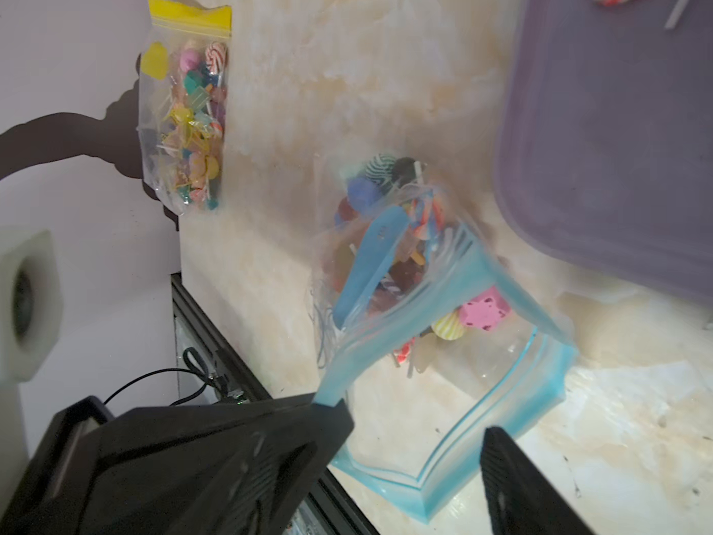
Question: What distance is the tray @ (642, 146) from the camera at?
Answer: 4.5 inches.

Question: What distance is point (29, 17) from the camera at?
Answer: 16.4 inches.

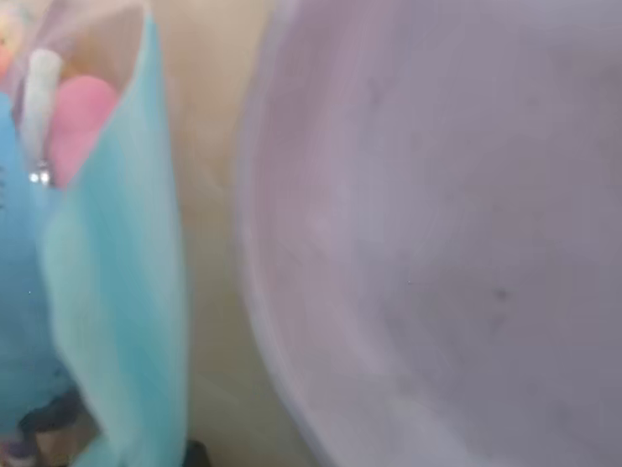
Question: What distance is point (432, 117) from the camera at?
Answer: 2.7 inches.

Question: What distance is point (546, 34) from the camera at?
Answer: 2.5 inches.

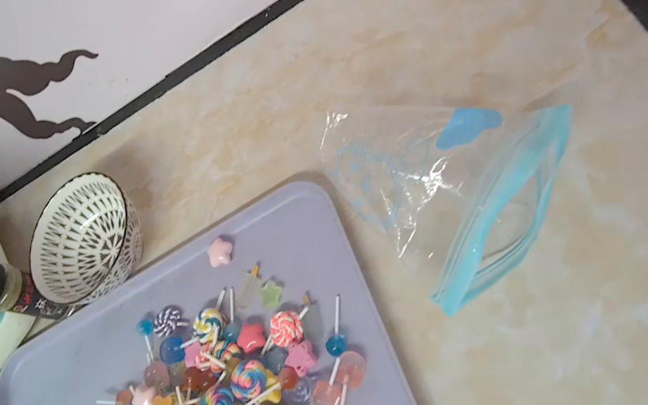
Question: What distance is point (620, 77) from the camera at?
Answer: 13.9 inches.

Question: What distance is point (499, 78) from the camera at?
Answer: 15.2 inches.

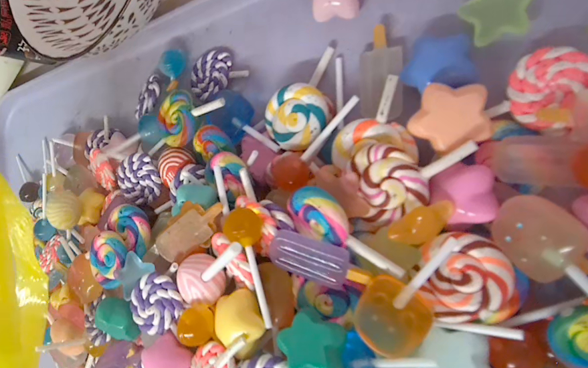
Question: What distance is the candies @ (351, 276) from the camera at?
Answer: 7.1 inches.

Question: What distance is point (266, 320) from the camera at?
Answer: 7.1 inches.

